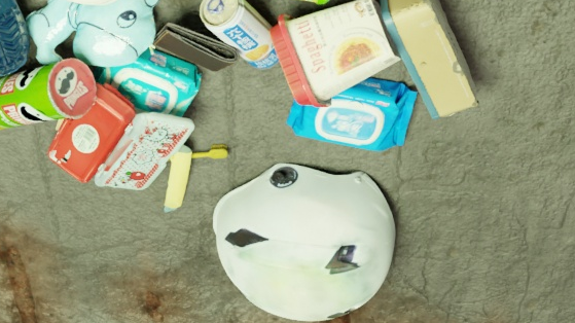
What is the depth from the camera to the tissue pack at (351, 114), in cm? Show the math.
Edge pixels: (292, 104), (409, 126)
Real size parallel to the image plane ≈ 15.3 cm
Size in the image = √((409 − 292)² + (126 − 104)²) = 119 px
Focal length ≈ 940 px
Depth = focal length × real size ÷ size in the image = 940 × 15.3 ÷ 119 = 120.9 cm
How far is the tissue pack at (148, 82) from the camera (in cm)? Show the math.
Edge pixels: (94, 68), (191, 104)
Real size parallel to the image plane ≈ 13.4 cm
Size in the image = √((191 − 94)² + (104 − 68)²) = 103 px
Depth = focal length × real size ÷ size in the image = 940 × 13.4 ÷ 103 = 122.3 cm
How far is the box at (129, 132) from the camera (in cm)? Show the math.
Edge pixels: (60, 122), (165, 166)
Real size parallel to the image plane ≈ 14.9 cm
Size in the image = √((165 − 60)² + (166 − 122)²) = 114 px
Depth = focal length × real size ÷ size in the image = 940 × 14.9 ÷ 114 = 122.9 cm
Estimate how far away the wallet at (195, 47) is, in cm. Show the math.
Edge pixels: (158, 32), (234, 63)
Real size parallel to the image plane ≈ 10.1 cm
Size in the image = √((234 − 158)² + (63 − 32)²) = 82 px
Depth = focal length × real size ÷ size in the image = 940 × 10.1 ÷ 82 = 115.8 cm
